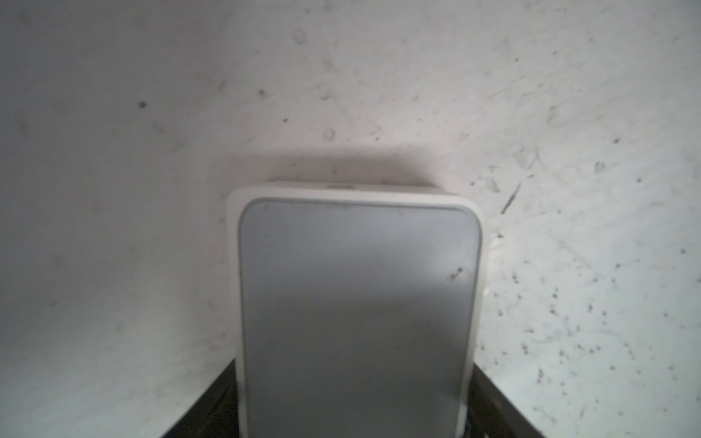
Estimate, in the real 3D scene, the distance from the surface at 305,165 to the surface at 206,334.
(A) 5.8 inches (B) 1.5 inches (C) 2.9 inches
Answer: C
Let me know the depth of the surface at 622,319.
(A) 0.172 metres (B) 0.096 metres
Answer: B
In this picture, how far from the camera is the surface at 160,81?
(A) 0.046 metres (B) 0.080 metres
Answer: B
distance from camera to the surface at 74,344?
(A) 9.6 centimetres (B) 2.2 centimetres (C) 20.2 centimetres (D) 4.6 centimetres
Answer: A
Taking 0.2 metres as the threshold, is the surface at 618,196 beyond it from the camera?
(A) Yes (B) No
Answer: B
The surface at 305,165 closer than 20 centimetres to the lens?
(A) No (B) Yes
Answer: B
